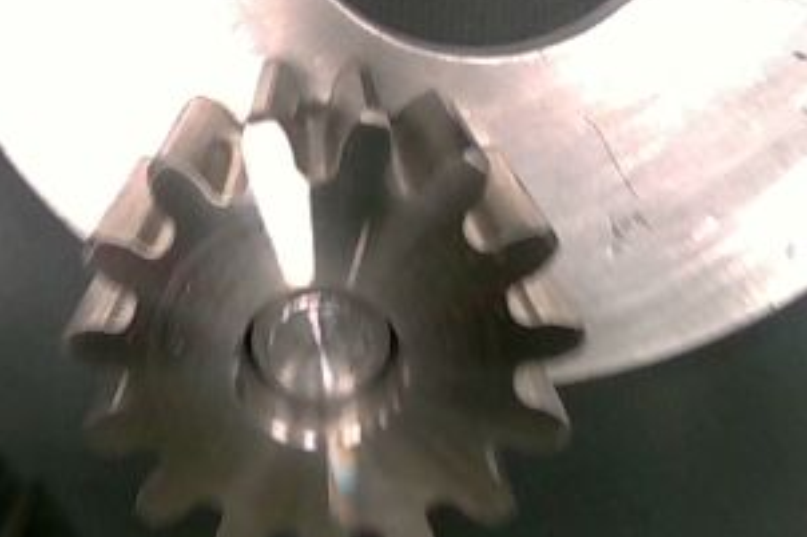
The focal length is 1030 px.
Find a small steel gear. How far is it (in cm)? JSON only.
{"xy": [321, 313], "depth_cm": 10.7}
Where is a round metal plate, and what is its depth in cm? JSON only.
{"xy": [725, 140], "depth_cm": 12.5}
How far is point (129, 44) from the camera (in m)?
0.124
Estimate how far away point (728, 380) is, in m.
0.140
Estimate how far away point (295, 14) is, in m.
0.122
